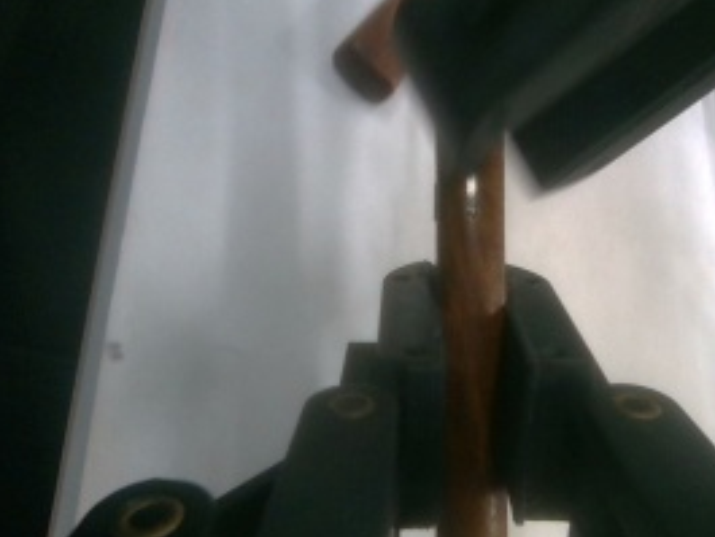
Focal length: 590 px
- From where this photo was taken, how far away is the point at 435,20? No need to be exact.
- It's 0.06 meters away.
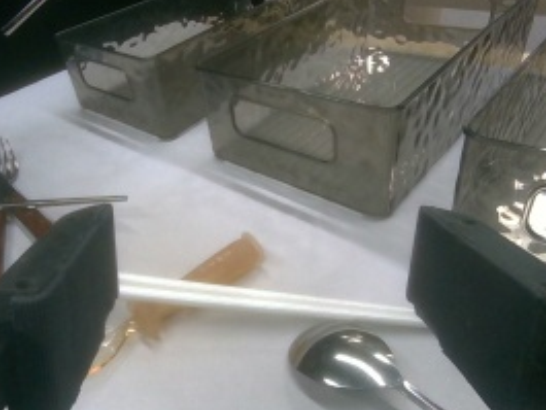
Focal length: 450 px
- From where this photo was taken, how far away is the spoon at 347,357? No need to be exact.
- It's 0.21 meters away.
